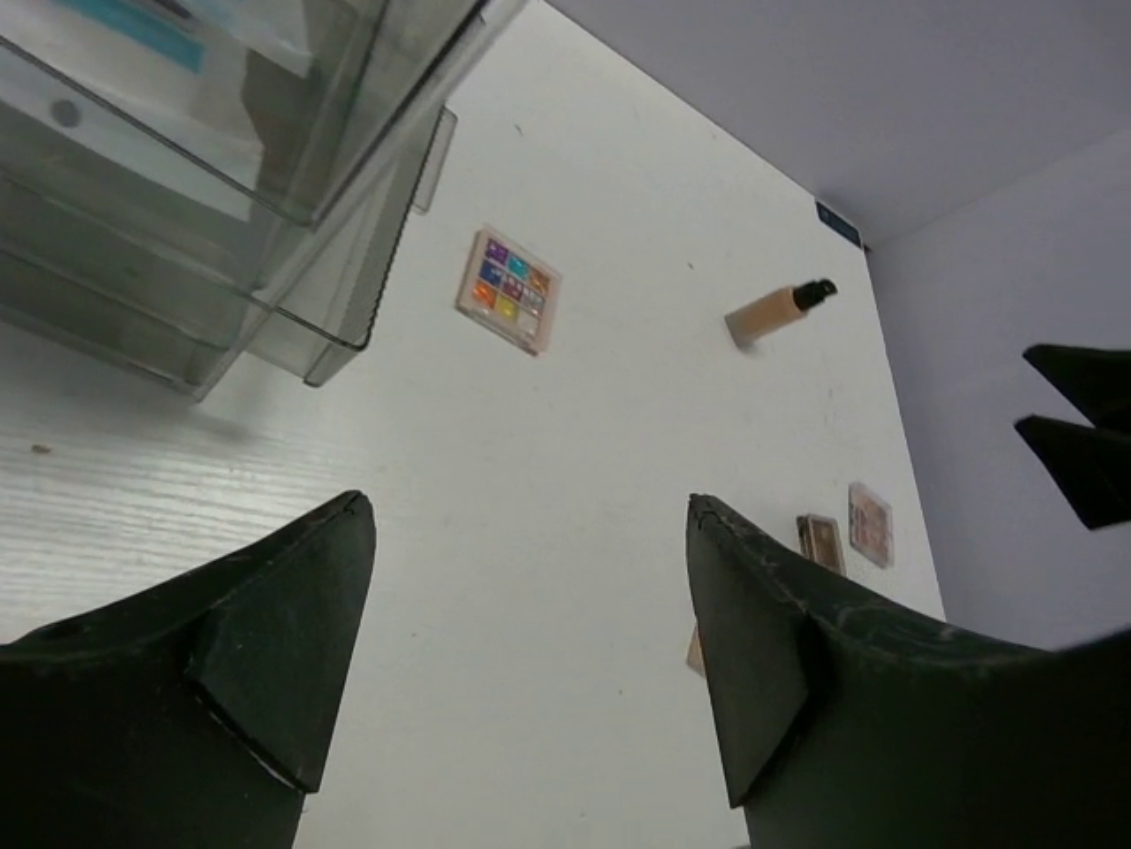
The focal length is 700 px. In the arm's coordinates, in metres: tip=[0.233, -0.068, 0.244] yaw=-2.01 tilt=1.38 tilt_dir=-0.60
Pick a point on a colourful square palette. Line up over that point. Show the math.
Colourful square palette: at (509, 290)
Where the gripper would land: (210, 632)
Error right in the image ≈ 0.147 m
Error up in the image ≈ 0.248 m
Image right, in the arm's axes = (cos(yaw), sin(yaw)) = (cos(-2.01), sin(-2.01)) = (-0.425, -0.905)
Image up, in the arm's axes = (-sin(yaw), cos(yaw)) = (0.905, -0.425)
Move = error right · image right + error up · image up = 0.147 · (-0.425, -0.905) + 0.248 · (0.905, -0.425) = (0.162, -0.238) m
New position = tip + move = (0.233, -0.068) + (0.162, -0.238) = (0.395, -0.306) m
Length of the move = √(0.162² + (-0.238)²) = 0.288 m
Lined up already (within 0.02 m)? 0.288 ≥ 0.02, so no
